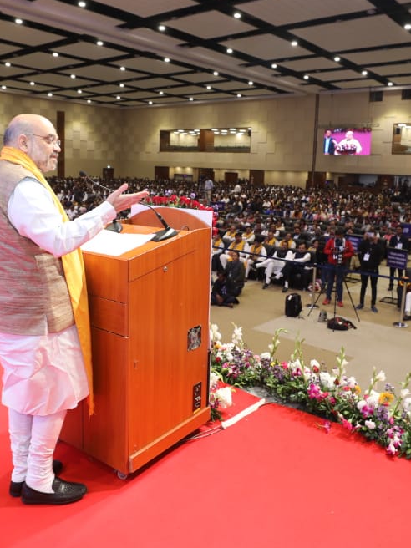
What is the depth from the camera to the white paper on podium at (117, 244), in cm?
242.0
